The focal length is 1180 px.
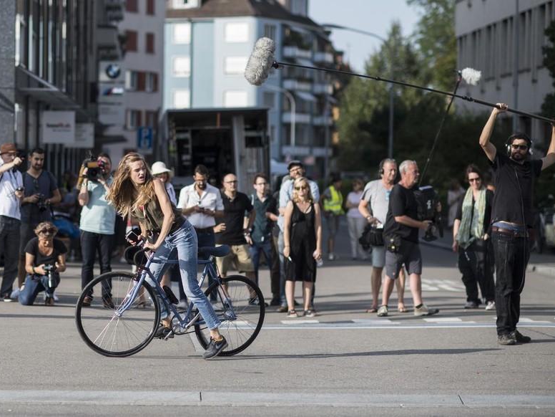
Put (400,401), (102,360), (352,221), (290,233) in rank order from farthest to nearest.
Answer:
1. (352,221)
2. (290,233)
3. (102,360)
4. (400,401)

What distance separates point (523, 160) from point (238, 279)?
9.45ft

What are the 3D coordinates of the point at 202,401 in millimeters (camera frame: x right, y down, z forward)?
(-479, 1237, 7541)

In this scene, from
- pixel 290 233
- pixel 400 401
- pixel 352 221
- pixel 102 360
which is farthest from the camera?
pixel 352 221

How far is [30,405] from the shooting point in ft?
23.9

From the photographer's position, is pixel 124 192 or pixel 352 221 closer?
pixel 124 192

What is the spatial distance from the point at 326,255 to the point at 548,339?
15178mm

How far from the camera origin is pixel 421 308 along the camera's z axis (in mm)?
13509

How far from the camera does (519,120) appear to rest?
4212 centimetres

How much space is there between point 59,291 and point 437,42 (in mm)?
59561

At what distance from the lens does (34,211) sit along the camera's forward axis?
14778 millimetres

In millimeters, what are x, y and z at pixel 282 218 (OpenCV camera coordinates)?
(56, 125, 14187)

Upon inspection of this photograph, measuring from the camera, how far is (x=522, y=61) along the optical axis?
45.0 metres

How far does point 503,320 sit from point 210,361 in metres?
2.87

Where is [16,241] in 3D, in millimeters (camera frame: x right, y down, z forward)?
(-3191, 397, 14356)

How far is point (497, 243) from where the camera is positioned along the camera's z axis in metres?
10.8

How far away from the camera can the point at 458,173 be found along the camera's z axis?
3773 cm

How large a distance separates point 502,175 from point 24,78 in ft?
51.8

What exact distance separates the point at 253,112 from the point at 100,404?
64.9 ft

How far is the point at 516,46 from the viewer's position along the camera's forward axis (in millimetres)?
33099

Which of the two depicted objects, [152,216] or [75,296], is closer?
[152,216]

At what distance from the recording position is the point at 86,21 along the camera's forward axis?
4625cm

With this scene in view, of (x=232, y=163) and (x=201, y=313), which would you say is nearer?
(x=201, y=313)
